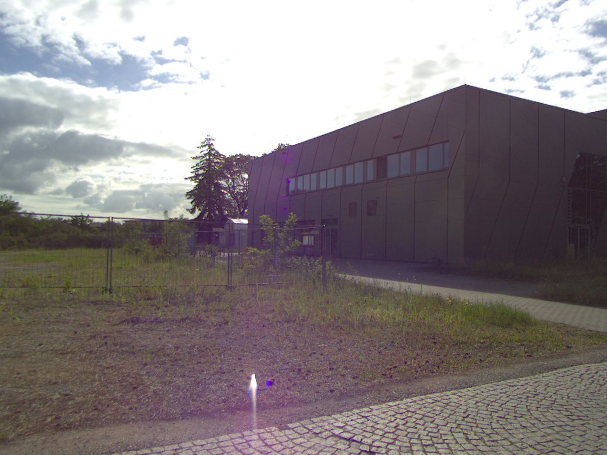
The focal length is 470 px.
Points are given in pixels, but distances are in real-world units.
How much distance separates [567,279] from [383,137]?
20672 mm

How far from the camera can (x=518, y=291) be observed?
1391 cm

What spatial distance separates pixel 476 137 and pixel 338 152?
11.9 m

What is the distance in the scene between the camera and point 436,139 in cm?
2919

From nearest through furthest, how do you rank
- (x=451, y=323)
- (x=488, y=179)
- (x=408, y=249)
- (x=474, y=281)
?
(x=451, y=323), (x=474, y=281), (x=488, y=179), (x=408, y=249)

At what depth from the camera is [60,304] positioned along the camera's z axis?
8980 mm

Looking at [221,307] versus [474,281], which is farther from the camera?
[474,281]

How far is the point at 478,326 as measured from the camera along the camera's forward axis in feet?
27.2

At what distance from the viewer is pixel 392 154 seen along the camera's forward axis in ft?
116

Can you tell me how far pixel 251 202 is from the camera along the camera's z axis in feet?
169

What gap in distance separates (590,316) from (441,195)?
1926 cm

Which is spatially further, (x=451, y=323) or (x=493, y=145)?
(x=493, y=145)

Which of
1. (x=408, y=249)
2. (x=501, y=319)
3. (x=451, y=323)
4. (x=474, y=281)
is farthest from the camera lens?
(x=408, y=249)

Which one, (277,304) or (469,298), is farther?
(469,298)

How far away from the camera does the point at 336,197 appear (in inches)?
1500

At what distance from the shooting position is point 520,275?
19.1 metres

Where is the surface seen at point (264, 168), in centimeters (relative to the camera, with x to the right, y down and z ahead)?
(-413, -591, 4961)

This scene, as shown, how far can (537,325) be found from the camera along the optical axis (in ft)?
28.5

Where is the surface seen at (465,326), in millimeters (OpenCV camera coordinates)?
(2755, 1631, 8183)

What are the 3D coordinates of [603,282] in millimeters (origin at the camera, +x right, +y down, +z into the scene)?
(8444, 1492, 13681)

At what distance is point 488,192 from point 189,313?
79.1 feet

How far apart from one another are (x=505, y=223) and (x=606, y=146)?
12476mm

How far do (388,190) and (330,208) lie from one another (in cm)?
703
